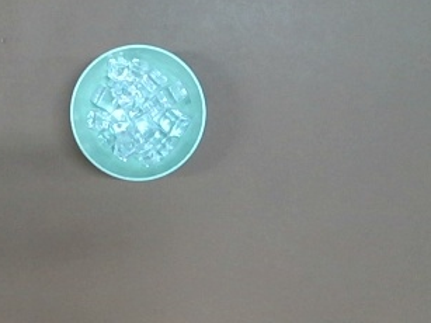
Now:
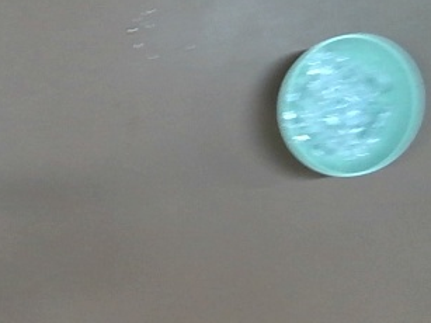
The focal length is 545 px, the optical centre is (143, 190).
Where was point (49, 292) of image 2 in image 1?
out of view
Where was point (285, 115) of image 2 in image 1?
[81, 115]
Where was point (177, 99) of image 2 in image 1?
out of view
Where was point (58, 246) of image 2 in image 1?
out of view
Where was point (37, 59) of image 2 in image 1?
out of view
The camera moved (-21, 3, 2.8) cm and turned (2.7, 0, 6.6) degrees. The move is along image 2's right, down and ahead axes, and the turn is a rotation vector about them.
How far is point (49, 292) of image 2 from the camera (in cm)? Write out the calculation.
Match in image 1: out of view, so can't triangulate
Depth by eye ≈ 59.6 cm
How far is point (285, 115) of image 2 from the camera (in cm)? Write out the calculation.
Match in image 1: (81, 115)
Lens distortion: small
Without the rotation = (81, 115) rotated by (-2.7, 0, -6.6) degrees = (75, 149)
Disparity in x = 75 − 285 = -210 px
Pixels from centre = 75 − 143 = -68 px
Depth = (focal length × move right − pixels from centre × move ahead) ÷ disparity = (545 × (-21) − (-68) × 2.8) ÷ (-210) = (-11445 − (-190.4)) ÷ (-210) = -11254.6 ÷ (-210) = 53.6 cm
